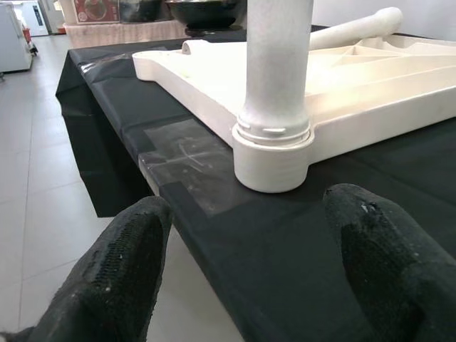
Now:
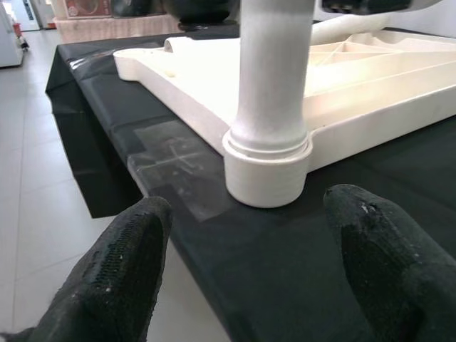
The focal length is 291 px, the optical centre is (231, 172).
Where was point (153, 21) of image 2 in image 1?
[160, 26]
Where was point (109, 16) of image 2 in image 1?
[117, 22]
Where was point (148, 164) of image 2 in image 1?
[159, 163]
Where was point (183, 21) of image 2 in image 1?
[190, 26]
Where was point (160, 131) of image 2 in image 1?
[170, 131]
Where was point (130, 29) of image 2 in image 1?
[137, 34]
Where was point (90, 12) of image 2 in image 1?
[99, 18]
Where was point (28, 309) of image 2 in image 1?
[34, 309]
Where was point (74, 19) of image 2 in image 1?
[83, 24]
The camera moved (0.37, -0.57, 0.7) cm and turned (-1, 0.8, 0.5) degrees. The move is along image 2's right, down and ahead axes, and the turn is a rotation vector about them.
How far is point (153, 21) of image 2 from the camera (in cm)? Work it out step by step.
Same point in image 1: (160, 26)
Lens distortion: small
Corrected for the turn = (160, 26) rotated by (1, -0.8, -0.5) degrees = (154, 20)
Disparity in x = 154 - 153 = 1 px, too small to triangulate
Depth by eye ≈ 115.1 cm
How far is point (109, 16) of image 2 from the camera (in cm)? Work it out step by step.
Same point in image 1: (117, 22)
Lens distortion: small
Corrected for the turn = (117, 22) rotated by (1, -0.8, -0.5) degrees = (110, 16)
Disparity in x = 110 - 109 = 1 px, too small to triangulate
Depth by eye ≈ 109.2 cm
